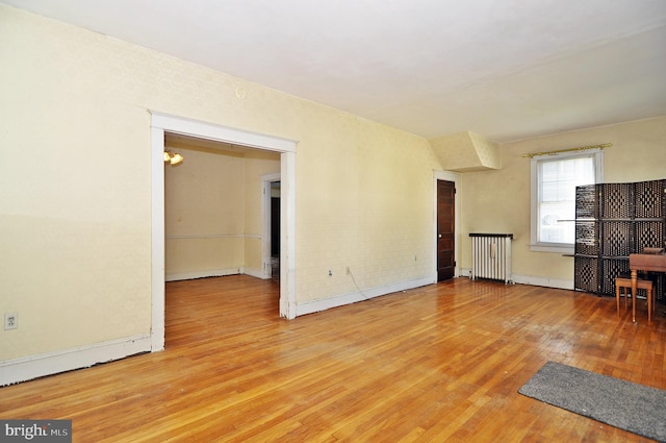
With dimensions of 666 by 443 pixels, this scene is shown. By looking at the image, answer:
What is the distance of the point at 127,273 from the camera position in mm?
3146

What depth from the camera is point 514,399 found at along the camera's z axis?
243cm

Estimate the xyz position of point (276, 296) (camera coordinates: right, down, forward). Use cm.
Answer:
(-93, 123, 561)

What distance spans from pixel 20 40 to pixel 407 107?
4.08 metres

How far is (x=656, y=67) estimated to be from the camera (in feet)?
11.5

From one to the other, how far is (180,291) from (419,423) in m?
4.95

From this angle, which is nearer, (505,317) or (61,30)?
(61,30)

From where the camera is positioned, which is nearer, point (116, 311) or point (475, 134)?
point (116, 311)

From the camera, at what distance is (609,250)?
5.43 meters

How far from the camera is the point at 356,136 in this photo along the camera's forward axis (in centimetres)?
525

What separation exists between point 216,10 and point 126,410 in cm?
291

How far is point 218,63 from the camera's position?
3496 mm

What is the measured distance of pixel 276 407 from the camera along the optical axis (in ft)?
7.63

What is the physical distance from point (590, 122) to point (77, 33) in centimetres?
684

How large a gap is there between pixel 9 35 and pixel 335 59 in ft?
8.54

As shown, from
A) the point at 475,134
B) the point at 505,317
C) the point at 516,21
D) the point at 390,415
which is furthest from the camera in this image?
the point at 475,134

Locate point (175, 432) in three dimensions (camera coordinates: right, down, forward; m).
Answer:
(-0.94, 1.25, 2.04)

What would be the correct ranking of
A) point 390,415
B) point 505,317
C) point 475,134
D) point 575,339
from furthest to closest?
point 475,134 > point 505,317 > point 575,339 > point 390,415

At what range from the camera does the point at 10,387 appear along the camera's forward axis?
8.39ft

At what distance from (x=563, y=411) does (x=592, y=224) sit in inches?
175

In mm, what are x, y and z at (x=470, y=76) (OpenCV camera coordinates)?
(1505, -1579, 3742)

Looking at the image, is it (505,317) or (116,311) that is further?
(505,317)

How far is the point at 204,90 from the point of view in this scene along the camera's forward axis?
361 cm
